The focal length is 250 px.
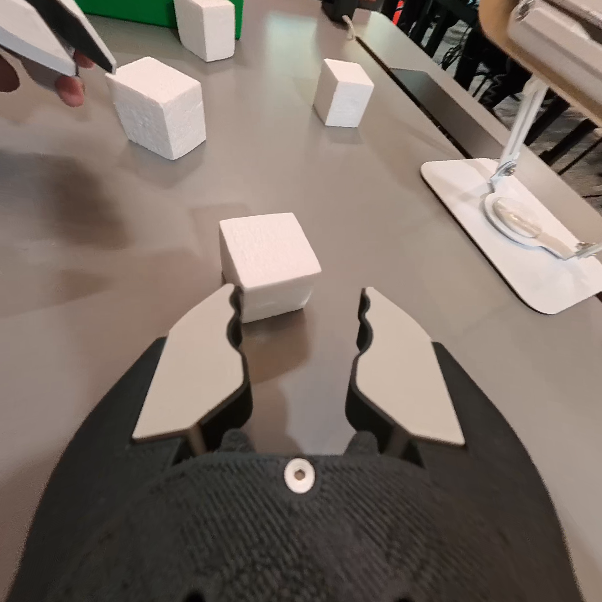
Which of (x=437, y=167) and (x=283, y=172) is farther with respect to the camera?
(x=437, y=167)

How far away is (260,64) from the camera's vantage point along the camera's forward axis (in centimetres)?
35.4

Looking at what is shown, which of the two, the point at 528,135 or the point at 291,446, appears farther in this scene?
the point at 528,135

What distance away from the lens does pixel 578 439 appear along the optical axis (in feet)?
0.64

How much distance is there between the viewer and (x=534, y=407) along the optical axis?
0.20m

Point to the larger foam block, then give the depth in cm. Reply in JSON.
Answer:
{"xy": [159, 104], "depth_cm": 19.0}

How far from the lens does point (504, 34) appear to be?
0.704ft

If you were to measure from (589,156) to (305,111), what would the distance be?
12.491 ft

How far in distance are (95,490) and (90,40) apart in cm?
21.5

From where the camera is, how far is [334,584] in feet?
0.12

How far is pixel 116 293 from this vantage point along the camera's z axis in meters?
0.17

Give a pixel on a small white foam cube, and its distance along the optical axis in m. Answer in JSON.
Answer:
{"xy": [267, 260], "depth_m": 0.144}

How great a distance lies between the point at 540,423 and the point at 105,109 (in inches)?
18.33

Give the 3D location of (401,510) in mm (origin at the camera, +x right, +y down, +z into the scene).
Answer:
(18, 38, 46)

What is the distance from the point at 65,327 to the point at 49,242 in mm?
66

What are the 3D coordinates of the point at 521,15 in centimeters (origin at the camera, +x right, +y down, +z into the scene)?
(17.0, -22.0, 19.5)

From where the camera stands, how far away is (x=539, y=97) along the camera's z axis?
9.55 inches

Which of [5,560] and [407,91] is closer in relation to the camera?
[5,560]

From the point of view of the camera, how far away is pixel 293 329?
0.600 ft
